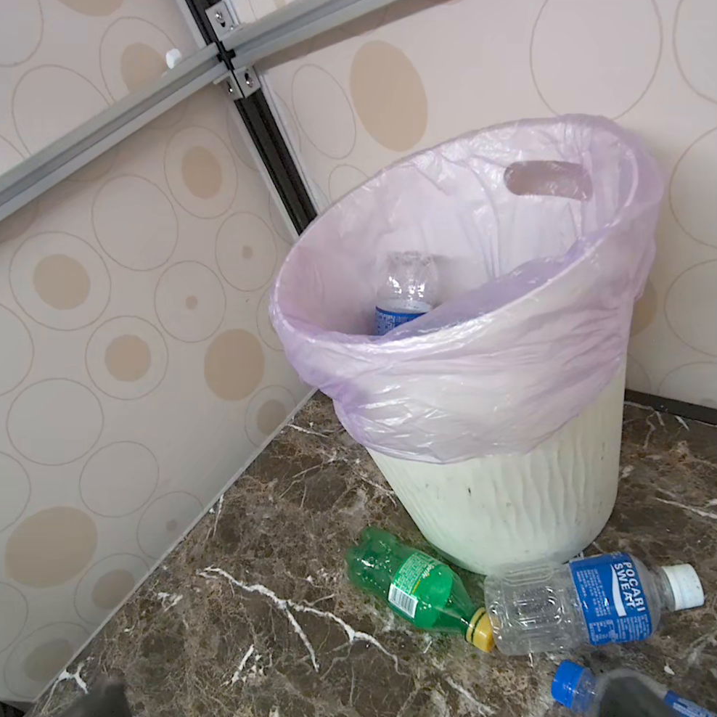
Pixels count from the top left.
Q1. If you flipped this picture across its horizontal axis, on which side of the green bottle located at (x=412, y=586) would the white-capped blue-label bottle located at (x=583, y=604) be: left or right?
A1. Right.

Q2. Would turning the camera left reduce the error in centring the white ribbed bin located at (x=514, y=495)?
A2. No.

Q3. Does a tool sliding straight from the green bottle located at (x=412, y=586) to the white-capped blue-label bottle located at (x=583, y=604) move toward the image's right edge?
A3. Yes.

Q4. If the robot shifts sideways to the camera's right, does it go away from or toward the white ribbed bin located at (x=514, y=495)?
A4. Toward.

